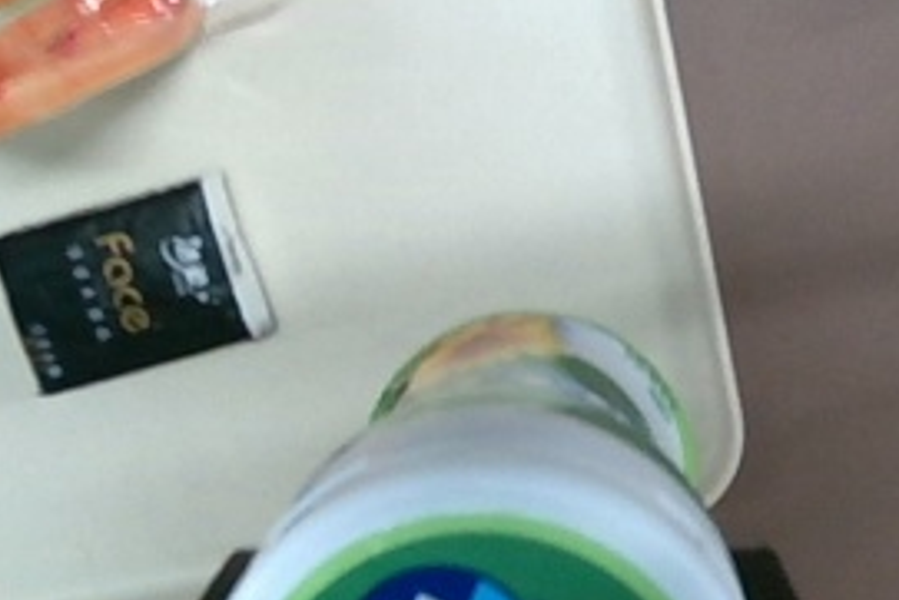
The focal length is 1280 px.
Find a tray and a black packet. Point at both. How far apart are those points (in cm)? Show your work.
Tray: pixel (485, 24), depth ~ 41.4 cm
Black packet: pixel (134, 280), depth ~ 39.8 cm
Gap across the image ~ 13.5 cm
Depth gap = 41.4 - 39.8 = 1.6 cm
Straight-line distance = sqrt(gap across the image**2 + depth gap**2) = sqrt(13.5**2 + 1.6**2) = 13.6 cm
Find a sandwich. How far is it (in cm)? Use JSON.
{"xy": [1, 1], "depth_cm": 33.3}
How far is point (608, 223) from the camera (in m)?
0.422
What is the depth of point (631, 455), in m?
0.128
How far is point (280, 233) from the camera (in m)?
0.425
